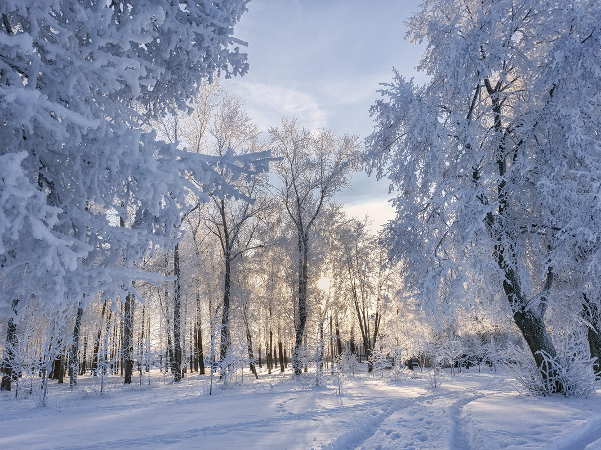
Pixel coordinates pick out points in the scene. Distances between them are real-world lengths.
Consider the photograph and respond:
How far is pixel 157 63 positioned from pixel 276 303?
18.8 m

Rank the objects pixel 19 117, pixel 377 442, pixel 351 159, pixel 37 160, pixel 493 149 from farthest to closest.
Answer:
pixel 351 159
pixel 493 149
pixel 377 442
pixel 37 160
pixel 19 117

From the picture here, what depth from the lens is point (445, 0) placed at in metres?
9.69

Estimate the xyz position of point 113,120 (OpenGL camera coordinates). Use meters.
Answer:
(-2.07, 1.16, -3.86)

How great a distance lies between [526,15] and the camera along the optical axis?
837 cm

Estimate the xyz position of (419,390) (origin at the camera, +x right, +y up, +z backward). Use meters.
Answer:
(4.11, -5.72, -12.40)

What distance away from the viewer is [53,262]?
2638mm

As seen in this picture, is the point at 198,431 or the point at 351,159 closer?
the point at 198,431

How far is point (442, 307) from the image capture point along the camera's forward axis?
28.1ft

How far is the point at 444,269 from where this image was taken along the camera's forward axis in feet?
26.4

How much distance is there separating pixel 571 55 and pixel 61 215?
9.33 meters

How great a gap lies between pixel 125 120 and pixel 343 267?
21.1m

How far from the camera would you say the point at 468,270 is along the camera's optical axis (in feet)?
26.8

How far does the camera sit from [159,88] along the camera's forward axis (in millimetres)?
5202

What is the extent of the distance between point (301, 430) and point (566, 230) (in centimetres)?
661

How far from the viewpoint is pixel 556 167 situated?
7.73 m

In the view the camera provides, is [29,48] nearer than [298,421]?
Yes

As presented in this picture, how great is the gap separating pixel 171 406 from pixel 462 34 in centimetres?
1158

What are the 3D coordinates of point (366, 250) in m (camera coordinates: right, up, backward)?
(4.43, -1.69, -23.98)

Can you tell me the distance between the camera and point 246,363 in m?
15.2

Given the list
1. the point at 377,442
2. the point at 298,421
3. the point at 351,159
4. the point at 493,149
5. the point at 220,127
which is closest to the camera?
the point at 377,442

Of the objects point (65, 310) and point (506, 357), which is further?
point (65, 310)

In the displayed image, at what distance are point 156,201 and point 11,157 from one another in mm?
1053
